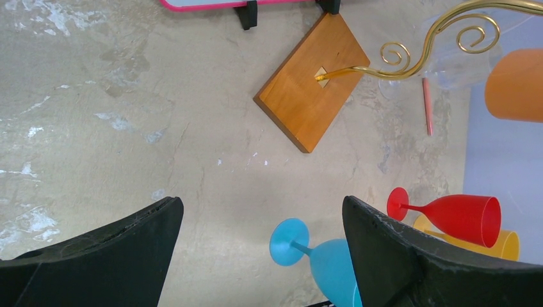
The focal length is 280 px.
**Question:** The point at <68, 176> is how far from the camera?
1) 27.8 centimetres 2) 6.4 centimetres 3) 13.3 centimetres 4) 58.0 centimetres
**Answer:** 1

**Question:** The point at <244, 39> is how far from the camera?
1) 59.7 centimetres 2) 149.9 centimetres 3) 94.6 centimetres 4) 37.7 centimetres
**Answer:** 4

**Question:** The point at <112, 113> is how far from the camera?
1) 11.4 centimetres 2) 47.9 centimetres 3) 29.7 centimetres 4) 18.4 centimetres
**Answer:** 3

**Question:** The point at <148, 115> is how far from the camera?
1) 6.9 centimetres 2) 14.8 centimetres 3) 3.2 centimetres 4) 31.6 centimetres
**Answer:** 4

